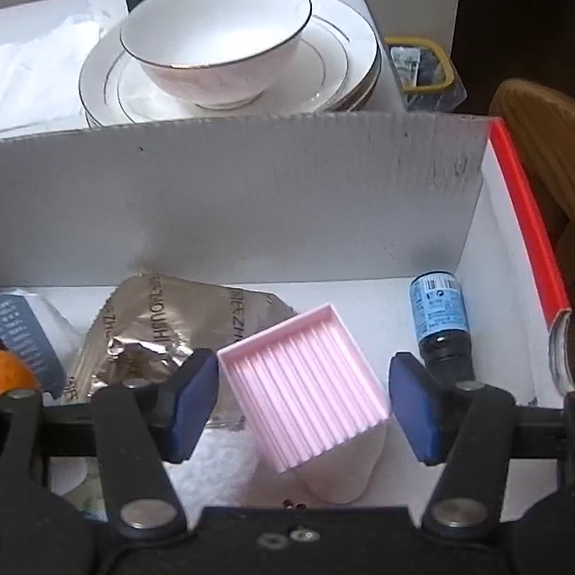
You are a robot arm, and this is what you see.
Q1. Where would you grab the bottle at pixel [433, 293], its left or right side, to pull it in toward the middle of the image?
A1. left

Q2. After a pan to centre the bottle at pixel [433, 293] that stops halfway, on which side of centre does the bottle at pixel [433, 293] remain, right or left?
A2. right

